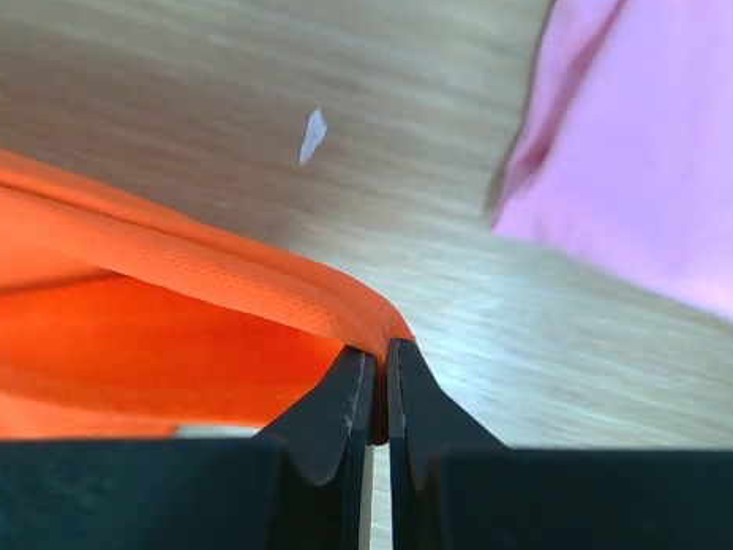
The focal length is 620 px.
[request] From where this photo was taken, how far away is the spot at pixel <427, 206> in millimetres?
[reply] 337
[request] For this photo, is the spot at pixel <185, 530> or the spot at pixel <233, 291> closer to the camera?
[reply] spot at pixel <185, 530>
[request] How far is the spot at pixel <675, 501> from where the picture was taken in millimetres?
[reply] 32
[request] How far apart, point to point, are the spot at pixel <40, 45> and the spot at pixel <675, 501> in millimetres?
[reply] 384
[request] Give the depth of the spot at pixel <681, 113> relative to the camera. Use millimetres.
[reply] 285
[request] Check if the spot at pixel <40, 45> is closer to camera than the spot at pixel <326, 432>.
[reply] no
[request] Using depth, how far is the spot at pixel <233, 291> from the spot at pixel <185, 530> in millimetres?
[reply] 97
